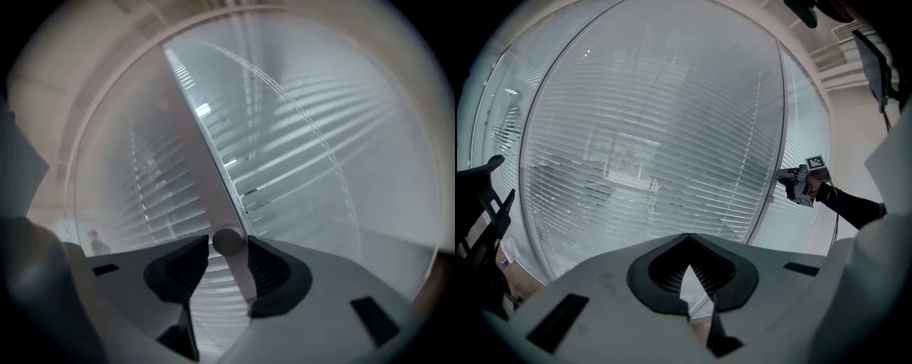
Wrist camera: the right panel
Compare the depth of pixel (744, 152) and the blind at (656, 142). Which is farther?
pixel (744, 152)

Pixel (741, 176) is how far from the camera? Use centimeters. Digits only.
35.0

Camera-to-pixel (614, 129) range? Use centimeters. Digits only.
23.8

